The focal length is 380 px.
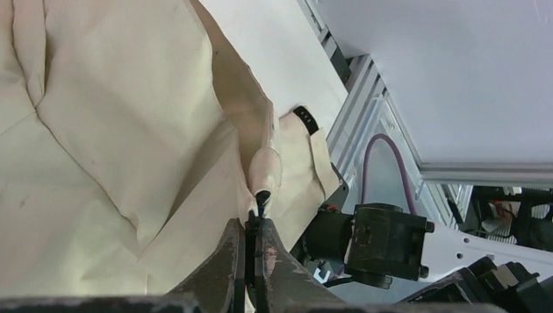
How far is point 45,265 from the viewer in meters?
0.232

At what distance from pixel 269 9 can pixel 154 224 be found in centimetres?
30.2

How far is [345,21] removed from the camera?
1.968 feet

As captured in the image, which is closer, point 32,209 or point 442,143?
point 32,209

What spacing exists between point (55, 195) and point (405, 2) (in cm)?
49.6

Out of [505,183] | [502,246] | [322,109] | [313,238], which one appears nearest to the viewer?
[502,246]

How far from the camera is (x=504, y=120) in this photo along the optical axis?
627 mm

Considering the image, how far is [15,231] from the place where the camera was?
0.228 metres

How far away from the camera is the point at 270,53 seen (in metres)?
0.450

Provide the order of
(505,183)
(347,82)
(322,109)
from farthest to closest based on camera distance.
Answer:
1. (505,183)
2. (347,82)
3. (322,109)

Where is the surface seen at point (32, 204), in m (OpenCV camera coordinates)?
(-0.160, 0.031, 0.237)

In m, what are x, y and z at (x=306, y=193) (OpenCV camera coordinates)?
(0.037, 0.046, 0.476)

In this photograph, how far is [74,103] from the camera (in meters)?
0.236

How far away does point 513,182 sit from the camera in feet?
2.249

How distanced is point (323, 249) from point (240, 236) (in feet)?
1.168

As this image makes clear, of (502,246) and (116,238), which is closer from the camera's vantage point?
(116,238)

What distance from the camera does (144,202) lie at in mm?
251

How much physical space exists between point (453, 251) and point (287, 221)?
0.587ft

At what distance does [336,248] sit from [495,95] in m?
0.365

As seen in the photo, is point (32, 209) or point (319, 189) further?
point (319, 189)

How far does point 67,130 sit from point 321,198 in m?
0.324

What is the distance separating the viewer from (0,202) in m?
0.226

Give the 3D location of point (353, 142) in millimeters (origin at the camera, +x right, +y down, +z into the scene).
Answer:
(116, -21, 586)
